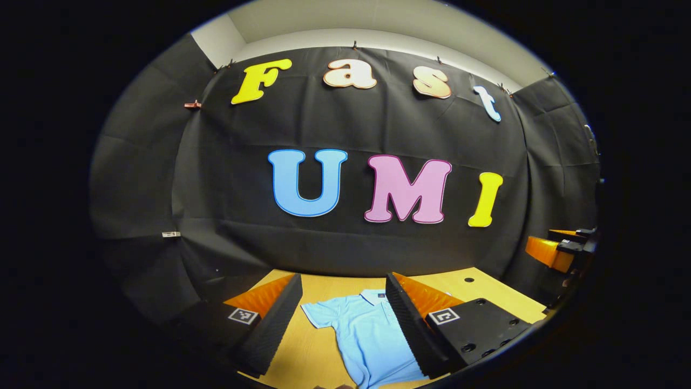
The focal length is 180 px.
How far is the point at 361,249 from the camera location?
69.0cm

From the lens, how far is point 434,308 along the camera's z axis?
0.075 metres

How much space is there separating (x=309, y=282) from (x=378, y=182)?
1.823 ft

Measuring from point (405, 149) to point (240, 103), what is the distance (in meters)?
0.788

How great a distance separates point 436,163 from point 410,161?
0.403ft

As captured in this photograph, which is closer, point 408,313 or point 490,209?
point 408,313

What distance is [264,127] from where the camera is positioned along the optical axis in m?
0.608

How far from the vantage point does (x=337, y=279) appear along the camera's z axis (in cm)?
70.4

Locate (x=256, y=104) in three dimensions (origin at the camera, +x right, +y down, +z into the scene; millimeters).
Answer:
(-397, -480, 597)

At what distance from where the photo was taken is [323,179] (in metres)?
0.634

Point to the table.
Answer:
[302, 356]

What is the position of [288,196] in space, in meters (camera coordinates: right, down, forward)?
(-0.215, -0.006, 0.636)

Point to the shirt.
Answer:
(367, 334)

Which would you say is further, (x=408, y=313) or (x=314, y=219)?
(x=314, y=219)

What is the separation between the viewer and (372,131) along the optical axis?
0.637 m

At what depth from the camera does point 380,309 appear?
0.465m

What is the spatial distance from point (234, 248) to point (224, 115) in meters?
0.713

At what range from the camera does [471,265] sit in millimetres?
688
